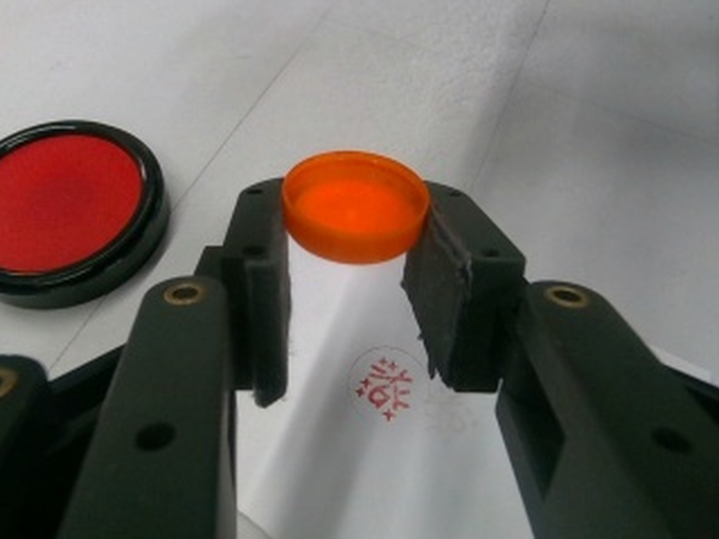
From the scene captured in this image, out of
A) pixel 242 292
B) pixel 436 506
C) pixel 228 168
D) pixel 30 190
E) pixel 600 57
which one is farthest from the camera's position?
pixel 600 57

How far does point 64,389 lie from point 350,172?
5.8cm

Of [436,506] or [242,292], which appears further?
[436,506]

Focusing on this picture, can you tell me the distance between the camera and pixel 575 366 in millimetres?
60

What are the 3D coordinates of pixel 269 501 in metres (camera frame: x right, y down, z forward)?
(-0.023, 0.060, 0.124)

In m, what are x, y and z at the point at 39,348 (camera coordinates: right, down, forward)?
(-0.095, 0.024, 0.137)

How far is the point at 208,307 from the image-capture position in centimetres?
7.0

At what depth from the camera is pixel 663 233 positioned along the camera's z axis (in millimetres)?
184

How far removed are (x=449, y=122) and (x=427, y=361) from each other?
0.339 feet

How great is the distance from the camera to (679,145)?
0.21 metres

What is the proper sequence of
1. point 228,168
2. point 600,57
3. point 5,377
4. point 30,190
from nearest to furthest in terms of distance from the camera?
point 5,377, point 30,190, point 228,168, point 600,57

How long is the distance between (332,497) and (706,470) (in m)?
0.10

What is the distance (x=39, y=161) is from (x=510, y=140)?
6.86 inches

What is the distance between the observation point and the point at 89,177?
6.11 inches

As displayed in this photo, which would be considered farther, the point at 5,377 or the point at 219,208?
the point at 219,208

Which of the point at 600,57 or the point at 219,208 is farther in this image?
the point at 600,57

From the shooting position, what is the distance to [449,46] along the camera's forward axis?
0.745 feet

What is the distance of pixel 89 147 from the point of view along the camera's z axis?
0.16 m

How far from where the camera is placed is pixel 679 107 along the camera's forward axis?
221 mm

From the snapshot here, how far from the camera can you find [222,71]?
204 millimetres

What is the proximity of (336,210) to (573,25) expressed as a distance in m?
0.22

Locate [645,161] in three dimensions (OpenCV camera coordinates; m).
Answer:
(0.112, -0.043, 0.202)

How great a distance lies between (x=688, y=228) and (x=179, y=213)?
182 mm
